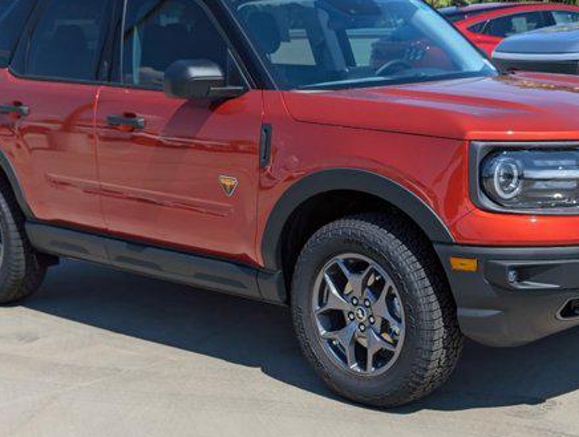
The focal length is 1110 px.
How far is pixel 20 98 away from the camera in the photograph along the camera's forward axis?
591 cm

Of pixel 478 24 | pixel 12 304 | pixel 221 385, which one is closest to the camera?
pixel 221 385

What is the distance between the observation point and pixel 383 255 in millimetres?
4309

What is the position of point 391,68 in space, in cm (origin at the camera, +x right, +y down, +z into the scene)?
(47, -69, 509)

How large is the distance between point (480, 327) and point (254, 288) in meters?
1.17

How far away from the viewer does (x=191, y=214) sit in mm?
5029

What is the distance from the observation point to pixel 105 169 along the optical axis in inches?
213

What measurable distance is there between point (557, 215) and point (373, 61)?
1.42 meters

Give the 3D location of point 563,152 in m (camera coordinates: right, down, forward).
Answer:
(1.01, -0.24, 4.06)

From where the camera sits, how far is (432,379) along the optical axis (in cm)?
434

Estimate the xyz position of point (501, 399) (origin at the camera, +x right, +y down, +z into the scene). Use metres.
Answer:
(0.89, 0.76, 4.64)

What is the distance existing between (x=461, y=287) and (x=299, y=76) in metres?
1.31

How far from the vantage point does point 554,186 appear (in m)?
4.03

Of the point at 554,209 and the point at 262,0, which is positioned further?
the point at 262,0

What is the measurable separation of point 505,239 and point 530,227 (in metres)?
0.10

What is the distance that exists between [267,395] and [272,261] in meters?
0.57

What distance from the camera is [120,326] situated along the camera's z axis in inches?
234

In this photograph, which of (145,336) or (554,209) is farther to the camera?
(145,336)

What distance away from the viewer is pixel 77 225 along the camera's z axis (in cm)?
574

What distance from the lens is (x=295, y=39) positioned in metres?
5.05

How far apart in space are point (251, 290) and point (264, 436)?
2.62ft

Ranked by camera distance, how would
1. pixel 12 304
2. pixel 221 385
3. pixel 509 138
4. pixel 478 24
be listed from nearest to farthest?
pixel 509 138 → pixel 221 385 → pixel 12 304 → pixel 478 24

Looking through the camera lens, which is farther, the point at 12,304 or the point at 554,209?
the point at 12,304
